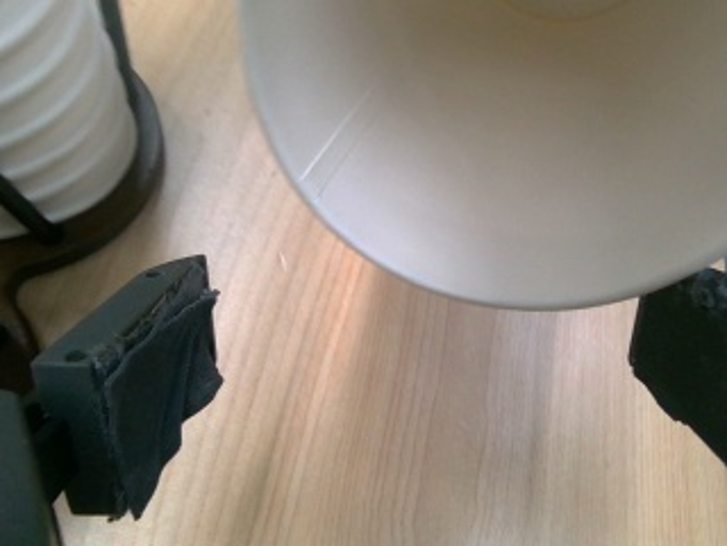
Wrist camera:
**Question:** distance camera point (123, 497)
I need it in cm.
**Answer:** 7.1

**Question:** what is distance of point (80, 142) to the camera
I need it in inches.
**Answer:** 6.0

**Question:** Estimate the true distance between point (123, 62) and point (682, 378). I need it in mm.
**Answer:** 193

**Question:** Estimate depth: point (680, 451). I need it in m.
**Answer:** 0.197

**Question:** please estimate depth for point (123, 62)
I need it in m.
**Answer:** 0.177

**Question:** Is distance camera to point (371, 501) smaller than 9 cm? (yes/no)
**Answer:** no

